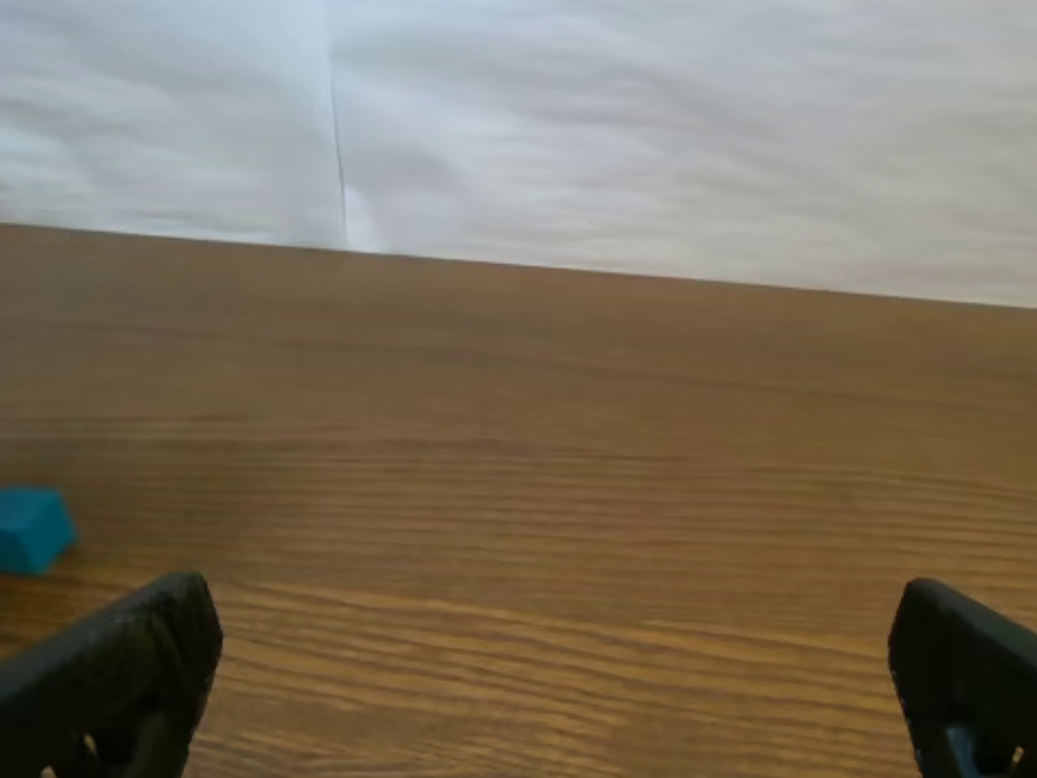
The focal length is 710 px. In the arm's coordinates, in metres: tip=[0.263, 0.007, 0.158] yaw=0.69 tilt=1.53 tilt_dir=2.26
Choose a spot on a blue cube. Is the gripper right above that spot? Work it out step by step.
Blue cube: pixel (20, 530)
Going straight down, the gripper lands: below the picture
Offset right in the picture ≈ -0.228 m
Offset up in the picture ≈ 0.158 m
Picture right, in the arm's axes = (cos(yaw), sin(yaw)) = (cos(0.69), sin(0.69)) = (0.771, 0.637)
Picture up, in the arm's axes = (-sin(yaw), cos(yaw)) = (-0.637, 0.771)
Move = offset right * picture right + offset up * picture up = -0.228 * (0.771, 0.637) + 0.158 * (-0.637, 0.771) = (-0.276, -0.023) m
New position = tip + move = (0.263, 0.007) + (-0.276, -0.023) = (-0.013, -0.016) m
Length of the move = sqrt((-0.276)^2 + (-0.023)^2) = 0.277 m
Lined up (within 0.02 m)? 0.277 >= 0.02, so no
